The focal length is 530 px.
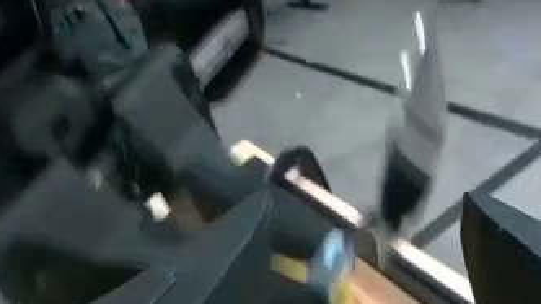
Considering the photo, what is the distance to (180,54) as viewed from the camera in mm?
171

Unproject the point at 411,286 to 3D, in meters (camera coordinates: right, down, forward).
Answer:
(0.120, 0.114, 0.442)

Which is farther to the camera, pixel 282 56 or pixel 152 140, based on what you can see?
pixel 282 56

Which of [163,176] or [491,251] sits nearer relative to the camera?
[491,251]

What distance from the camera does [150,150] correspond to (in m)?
0.15

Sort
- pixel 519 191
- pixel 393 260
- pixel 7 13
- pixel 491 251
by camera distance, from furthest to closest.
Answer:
1. pixel 519 191
2. pixel 393 260
3. pixel 7 13
4. pixel 491 251

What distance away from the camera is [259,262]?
92 mm

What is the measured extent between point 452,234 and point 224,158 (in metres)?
1.65

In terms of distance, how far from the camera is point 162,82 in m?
0.16

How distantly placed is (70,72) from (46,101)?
0.041ft

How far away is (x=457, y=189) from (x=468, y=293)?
5.014ft

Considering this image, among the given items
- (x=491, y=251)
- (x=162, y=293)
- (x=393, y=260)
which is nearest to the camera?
(x=162, y=293)

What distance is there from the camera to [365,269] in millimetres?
498

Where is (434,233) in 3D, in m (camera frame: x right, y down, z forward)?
(0.539, 0.267, 1.702)

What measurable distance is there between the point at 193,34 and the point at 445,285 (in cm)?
32.4

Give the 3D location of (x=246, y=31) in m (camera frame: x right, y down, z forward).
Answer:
(-0.009, -0.047, 0.207)

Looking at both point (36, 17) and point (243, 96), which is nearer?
point (36, 17)

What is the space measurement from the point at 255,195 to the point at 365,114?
8.488 ft

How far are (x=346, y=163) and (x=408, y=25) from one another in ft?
5.12

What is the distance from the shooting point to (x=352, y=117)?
2.68m

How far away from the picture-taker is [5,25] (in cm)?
14.4

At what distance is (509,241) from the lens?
0.271ft

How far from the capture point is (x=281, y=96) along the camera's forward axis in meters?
3.35
